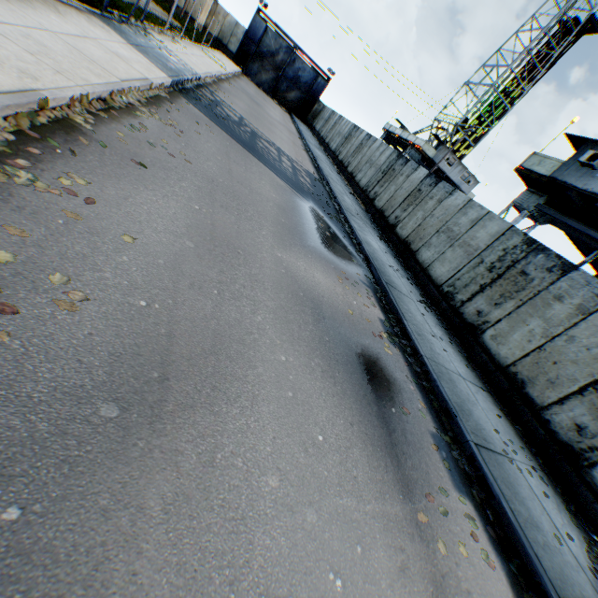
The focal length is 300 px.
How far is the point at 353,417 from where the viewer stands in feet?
12.5

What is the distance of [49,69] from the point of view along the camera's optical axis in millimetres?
4766

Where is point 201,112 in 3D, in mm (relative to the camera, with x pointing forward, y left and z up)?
(9914, 3238, 6181)

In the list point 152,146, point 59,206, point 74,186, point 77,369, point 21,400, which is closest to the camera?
point 21,400

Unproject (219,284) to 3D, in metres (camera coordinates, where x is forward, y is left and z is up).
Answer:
(3.97, 1.06, 0.19)

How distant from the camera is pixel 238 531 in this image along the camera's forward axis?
211 cm

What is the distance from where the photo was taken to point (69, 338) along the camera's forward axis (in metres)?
2.30

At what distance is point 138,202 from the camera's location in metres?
4.12

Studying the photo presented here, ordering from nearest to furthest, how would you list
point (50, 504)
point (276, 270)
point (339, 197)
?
point (50, 504) < point (276, 270) < point (339, 197)

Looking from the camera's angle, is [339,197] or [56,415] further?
[339,197]

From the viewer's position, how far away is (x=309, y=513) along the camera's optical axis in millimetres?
2535

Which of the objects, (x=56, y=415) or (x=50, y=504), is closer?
(x=50, y=504)

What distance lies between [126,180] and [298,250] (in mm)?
3479

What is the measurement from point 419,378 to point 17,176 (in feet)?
21.8

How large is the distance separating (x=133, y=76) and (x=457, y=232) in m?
11.1

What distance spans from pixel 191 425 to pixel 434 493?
3218 mm

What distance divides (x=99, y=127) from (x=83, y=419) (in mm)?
4976

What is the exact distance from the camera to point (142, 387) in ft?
7.84

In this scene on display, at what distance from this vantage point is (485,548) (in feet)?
12.0

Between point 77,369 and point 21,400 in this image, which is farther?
point 77,369

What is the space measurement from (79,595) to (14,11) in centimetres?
886

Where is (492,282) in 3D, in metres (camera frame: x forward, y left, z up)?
(9.11, -5.91, 0.50)

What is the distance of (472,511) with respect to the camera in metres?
3.99
